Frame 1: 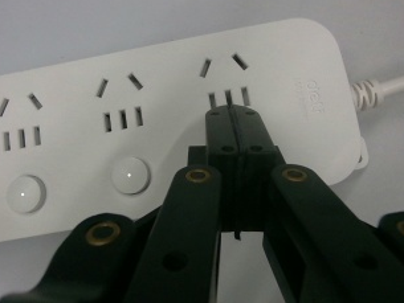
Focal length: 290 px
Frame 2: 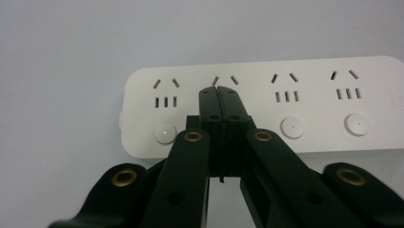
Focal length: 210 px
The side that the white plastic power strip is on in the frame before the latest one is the left.
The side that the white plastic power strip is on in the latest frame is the right.
